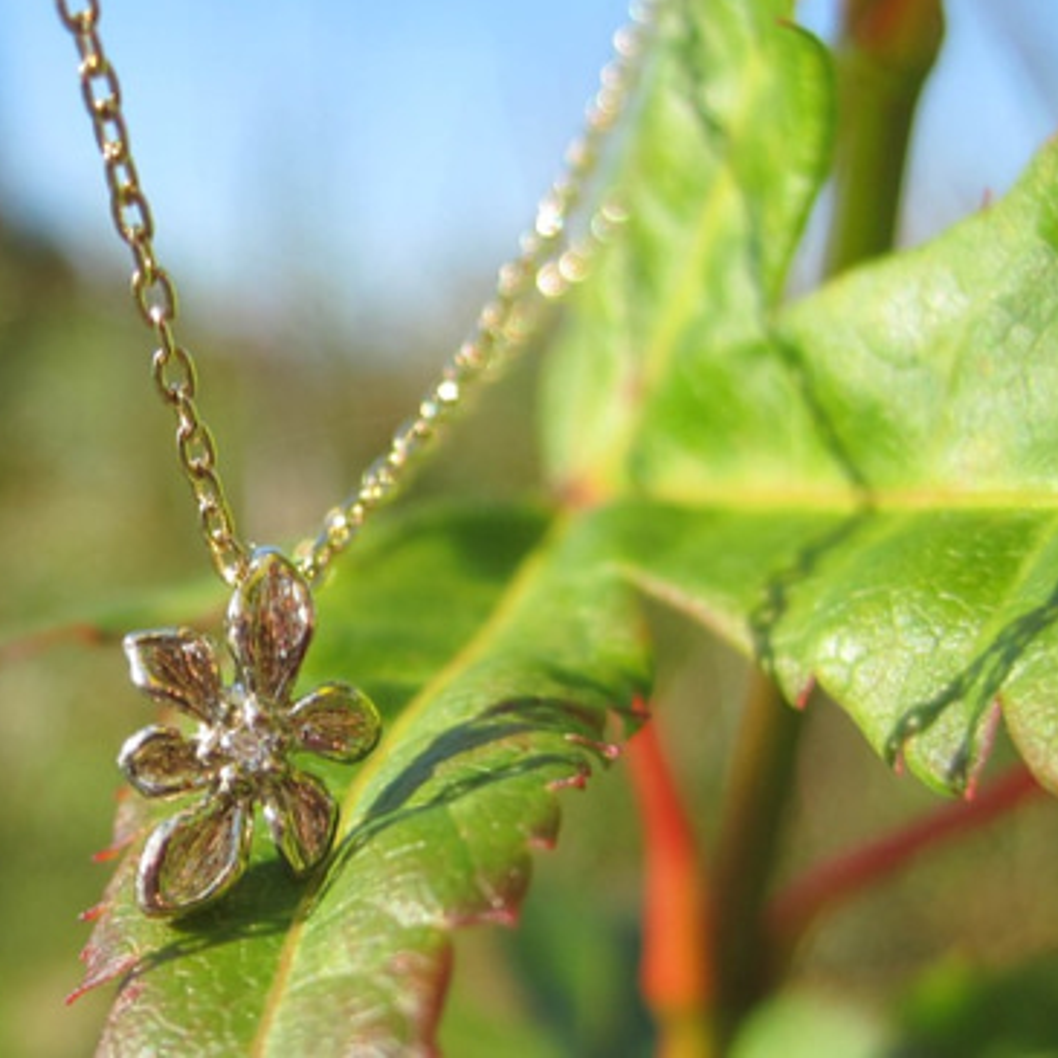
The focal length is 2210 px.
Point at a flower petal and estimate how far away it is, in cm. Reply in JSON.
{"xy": [271, 624], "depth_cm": 7.1}
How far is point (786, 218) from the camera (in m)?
0.077
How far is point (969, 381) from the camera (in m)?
0.068
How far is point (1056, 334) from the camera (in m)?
0.065
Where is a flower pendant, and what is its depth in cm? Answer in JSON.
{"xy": [239, 743], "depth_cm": 7.0}
